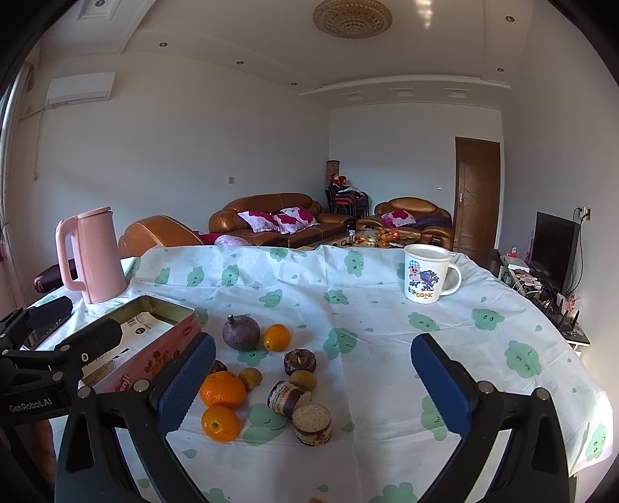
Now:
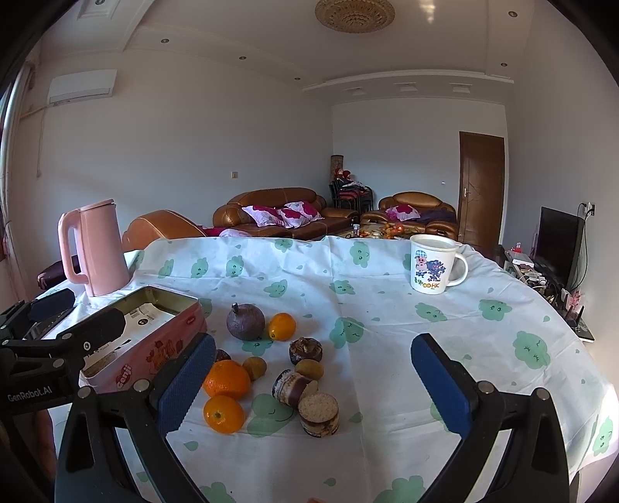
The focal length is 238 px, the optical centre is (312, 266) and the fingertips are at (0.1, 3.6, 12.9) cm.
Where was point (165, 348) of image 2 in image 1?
[162, 358]
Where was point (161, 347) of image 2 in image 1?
[158, 357]
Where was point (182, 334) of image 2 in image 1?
[179, 344]
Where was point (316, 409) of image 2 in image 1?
[309, 419]
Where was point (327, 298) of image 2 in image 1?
[321, 309]
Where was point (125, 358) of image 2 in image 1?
[124, 368]
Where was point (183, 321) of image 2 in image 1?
[180, 331]
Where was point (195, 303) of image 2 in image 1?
[191, 314]
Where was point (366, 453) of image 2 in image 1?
[358, 461]
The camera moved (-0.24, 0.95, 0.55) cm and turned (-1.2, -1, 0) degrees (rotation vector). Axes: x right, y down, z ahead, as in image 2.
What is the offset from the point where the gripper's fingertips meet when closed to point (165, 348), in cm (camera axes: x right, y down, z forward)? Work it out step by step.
Match in image 1: (162, 358)
Lens distortion: too large to triangulate
Estimated depth ≈ 23.5 cm
Right of the camera ≈ -17.9 cm
Down from the camera ≈ 9.9 cm
From the fingertips = (right, down, depth) - fingertips = (-17.9, 9.9, 23.5) - (0.1, 3.6, 12.9) = (-18.0, 6.3, 10.6) cm
Would the fingertips close on that exact spot? no
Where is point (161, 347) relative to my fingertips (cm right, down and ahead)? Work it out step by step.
Match in image 1: (158, 357)
Lens distortion: too large to triangulate
Estimated depth ≈ 23.0 cm
Right of the camera ≈ -18.1 cm
Down from the camera ≈ 9.6 cm
From the fingertips = (right, down, depth) - fingertips = (-18.1, 9.6, 23.0) - (0.1, 3.6, 12.9) = (-18.2, 6.0, 10.1) cm
Would the fingertips close on that exact spot? no
